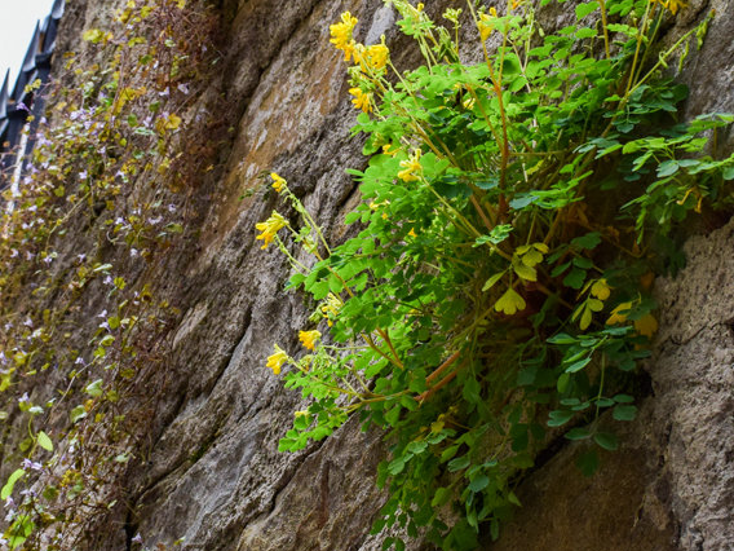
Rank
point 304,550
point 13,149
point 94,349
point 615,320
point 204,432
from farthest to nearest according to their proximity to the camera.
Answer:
point 13,149
point 94,349
point 204,432
point 304,550
point 615,320

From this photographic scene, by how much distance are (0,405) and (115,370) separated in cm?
96

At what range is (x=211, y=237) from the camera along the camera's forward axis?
299cm

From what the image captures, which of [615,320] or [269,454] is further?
[269,454]

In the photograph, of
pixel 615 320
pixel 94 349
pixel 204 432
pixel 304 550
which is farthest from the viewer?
pixel 94 349

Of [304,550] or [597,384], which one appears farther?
[304,550]

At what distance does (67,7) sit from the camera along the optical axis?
4.93 m

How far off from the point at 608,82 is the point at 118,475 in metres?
1.68

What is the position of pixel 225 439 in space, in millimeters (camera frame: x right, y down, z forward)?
(-283, 325, 2508)

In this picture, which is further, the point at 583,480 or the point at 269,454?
the point at 269,454

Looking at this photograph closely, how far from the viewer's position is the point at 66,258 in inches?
149

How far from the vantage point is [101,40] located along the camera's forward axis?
12.3 ft

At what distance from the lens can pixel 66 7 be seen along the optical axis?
16.3ft

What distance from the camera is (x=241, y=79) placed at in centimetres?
319

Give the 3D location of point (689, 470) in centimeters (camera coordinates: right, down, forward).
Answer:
(36, 21, 139)

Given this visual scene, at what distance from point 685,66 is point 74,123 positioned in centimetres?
259

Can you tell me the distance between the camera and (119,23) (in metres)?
4.11

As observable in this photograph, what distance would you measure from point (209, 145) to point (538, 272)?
1.74 m

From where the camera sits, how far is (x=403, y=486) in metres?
1.70

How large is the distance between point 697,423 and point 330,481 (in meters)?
0.83

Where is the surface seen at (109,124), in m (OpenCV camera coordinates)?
(-0.76, -0.44, 3.64)

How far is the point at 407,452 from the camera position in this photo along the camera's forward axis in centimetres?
168

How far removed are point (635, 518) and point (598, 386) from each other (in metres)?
0.16
